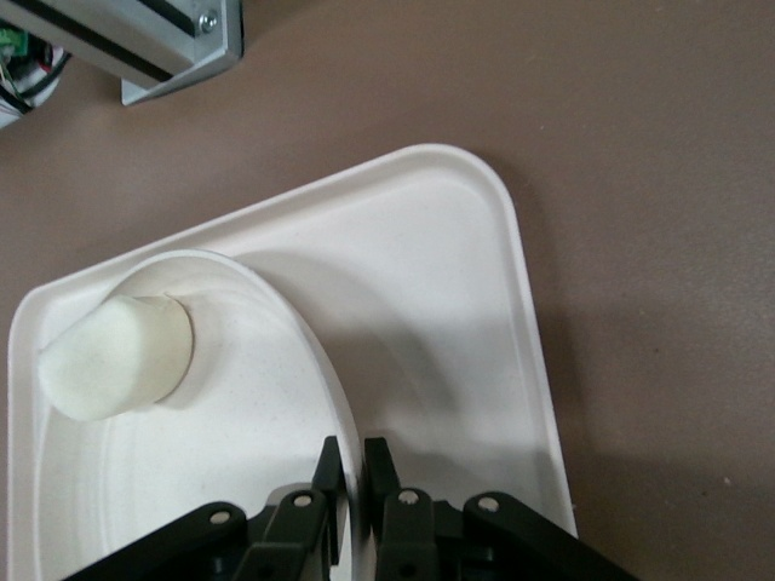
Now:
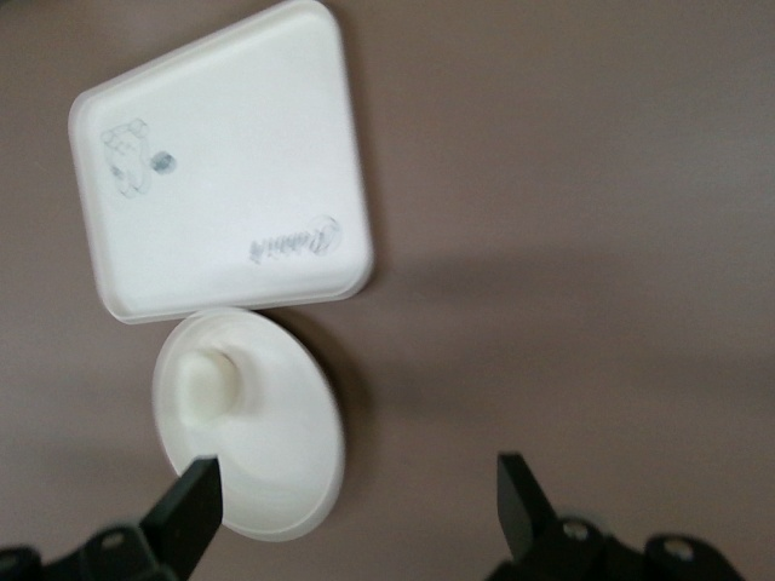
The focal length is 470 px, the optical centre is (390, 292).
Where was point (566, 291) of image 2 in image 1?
out of view
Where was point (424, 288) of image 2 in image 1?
out of view
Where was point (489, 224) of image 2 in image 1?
out of view
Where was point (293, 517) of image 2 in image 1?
out of view
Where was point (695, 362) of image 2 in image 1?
out of view
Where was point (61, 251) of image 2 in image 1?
out of view
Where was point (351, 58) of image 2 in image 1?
[544, 279]
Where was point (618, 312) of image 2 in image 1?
out of view
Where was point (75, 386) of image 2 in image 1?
out of view
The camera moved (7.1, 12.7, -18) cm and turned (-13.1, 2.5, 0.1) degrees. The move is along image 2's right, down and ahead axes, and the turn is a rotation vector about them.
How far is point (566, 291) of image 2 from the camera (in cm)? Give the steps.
Same point in image 1: out of view, so can't triangulate
Estimated depth: about 28.9 cm
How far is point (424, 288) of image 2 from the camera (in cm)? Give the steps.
Same point in image 1: out of view, so can't triangulate
Estimated depth: about 32.8 cm
